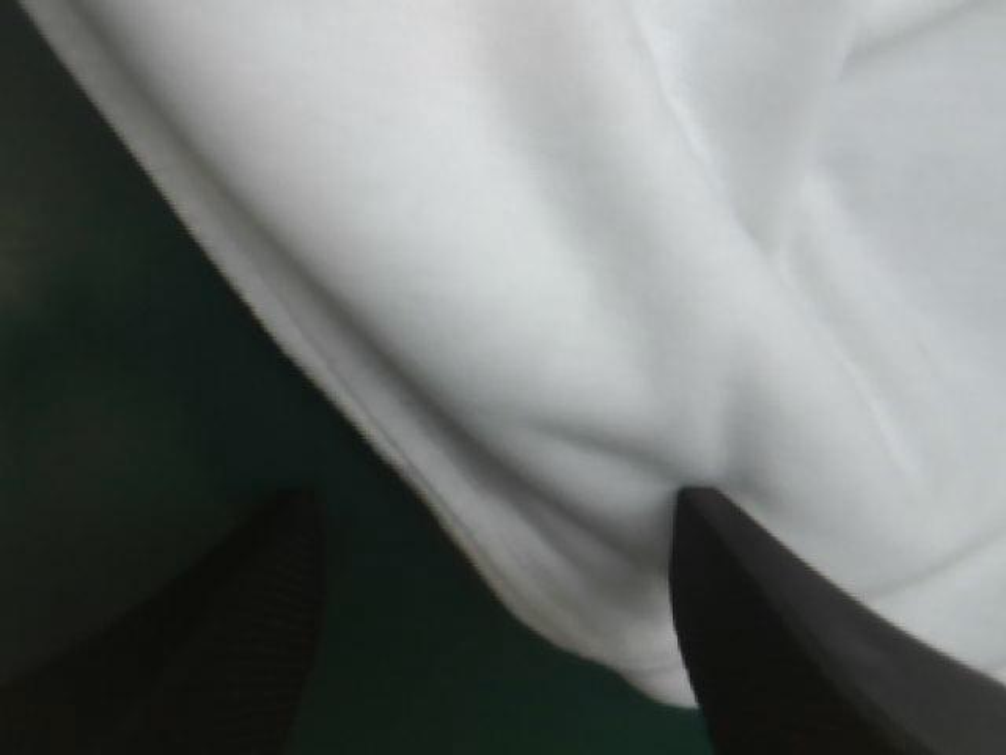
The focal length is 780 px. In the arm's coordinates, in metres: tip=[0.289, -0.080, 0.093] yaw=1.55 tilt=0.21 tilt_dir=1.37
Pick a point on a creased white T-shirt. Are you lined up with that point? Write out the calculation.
Creased white T-shirt: pixel (602, 255)
Going straight down, the gripper lands at: (503, 533)
Gap right in the image ≈ 0.015 m
Gap up in the image ≈ 0.044 m
Image right, in the arm's axes = (cos(yaw), sin(yaw)) = (cos(1.55), sin(1.55)) = (0.021, 1.000)
Image up, in the arm's axes = (-sin(yaw), cos(yaw)) = (-1.000, 0.021)
Move = gap right · image right + gap up · image up = 0.015 · (0.021, 1.000) + 0.044 · (-1.000, 0.021) = (-0.044, 0.016) m
New position = tip + move = (0.289, -0.080) + (-0.044, 0.016) = (0.245, -0.064) m
Distance to move = √((-0.044)² + 0.016²) = 0.047 m
Lined up (within 0.02 m)? 0.047 ≥ 0.02, so no
